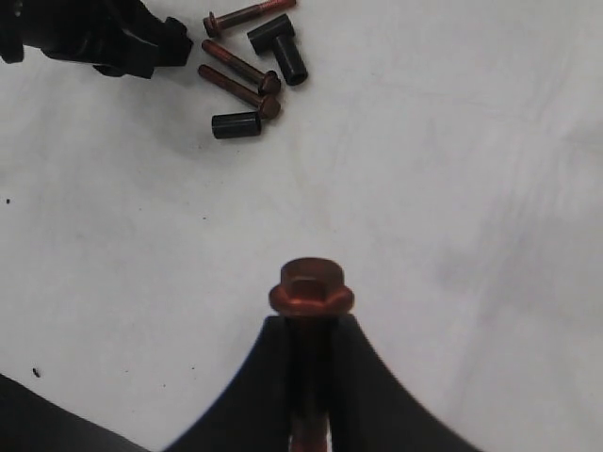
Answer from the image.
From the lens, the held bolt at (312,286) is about 0.102 m away.
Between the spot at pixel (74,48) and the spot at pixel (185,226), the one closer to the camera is the spot at pixel (74,48).
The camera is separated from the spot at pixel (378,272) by 0.320 m.
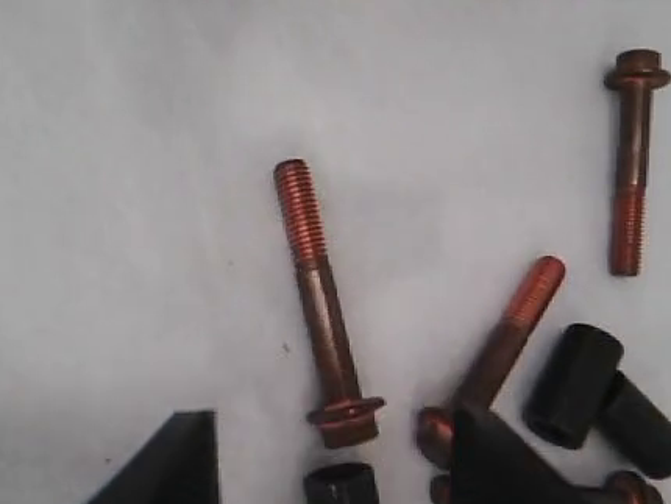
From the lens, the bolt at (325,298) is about 0.187 m away.
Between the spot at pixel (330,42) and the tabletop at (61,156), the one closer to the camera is the tabletop at (61,156).
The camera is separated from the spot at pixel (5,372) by 0.163 m.
